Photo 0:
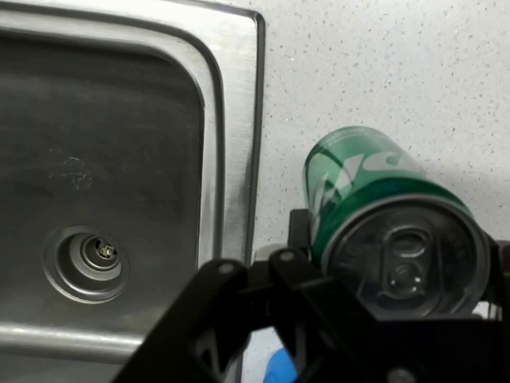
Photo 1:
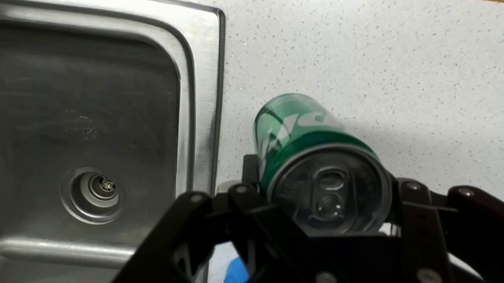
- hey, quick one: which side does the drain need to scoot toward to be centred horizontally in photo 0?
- Right.
